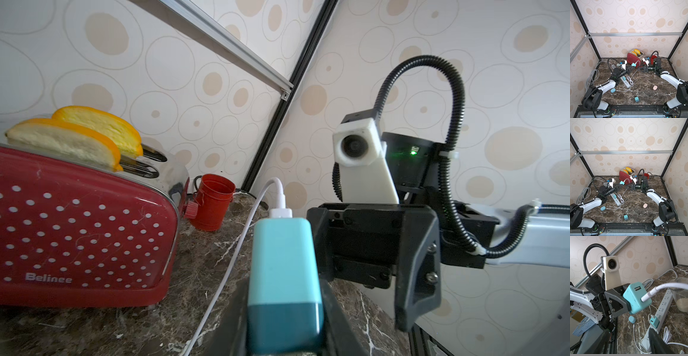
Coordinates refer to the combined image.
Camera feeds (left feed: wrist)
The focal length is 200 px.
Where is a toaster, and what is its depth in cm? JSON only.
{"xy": [87, 235], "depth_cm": 24.3}
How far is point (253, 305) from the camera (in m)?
0.067
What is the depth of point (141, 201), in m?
0.255
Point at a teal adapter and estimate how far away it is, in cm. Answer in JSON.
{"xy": [283, 264], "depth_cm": 7.6}
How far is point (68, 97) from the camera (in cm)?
34.3
